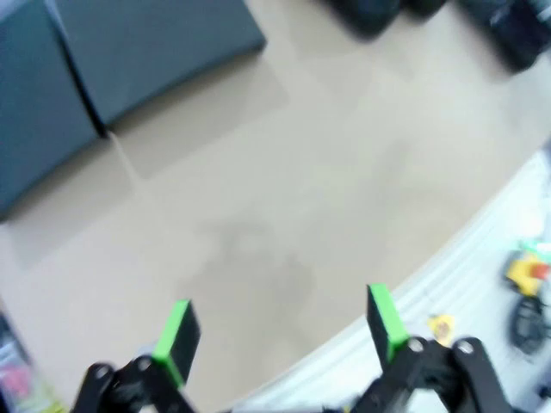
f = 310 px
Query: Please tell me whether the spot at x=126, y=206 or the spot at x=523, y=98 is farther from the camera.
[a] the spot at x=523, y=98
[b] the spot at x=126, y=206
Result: [a]
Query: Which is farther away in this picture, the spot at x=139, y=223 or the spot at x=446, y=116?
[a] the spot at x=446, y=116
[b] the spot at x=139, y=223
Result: [a]
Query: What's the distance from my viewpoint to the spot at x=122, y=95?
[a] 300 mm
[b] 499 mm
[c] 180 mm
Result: [a]
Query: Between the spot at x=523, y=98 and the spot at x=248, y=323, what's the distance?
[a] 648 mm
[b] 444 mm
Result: [a]
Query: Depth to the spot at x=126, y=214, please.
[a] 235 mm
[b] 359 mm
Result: [b]
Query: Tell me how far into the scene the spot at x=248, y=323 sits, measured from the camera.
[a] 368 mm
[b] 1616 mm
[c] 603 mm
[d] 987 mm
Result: [a]
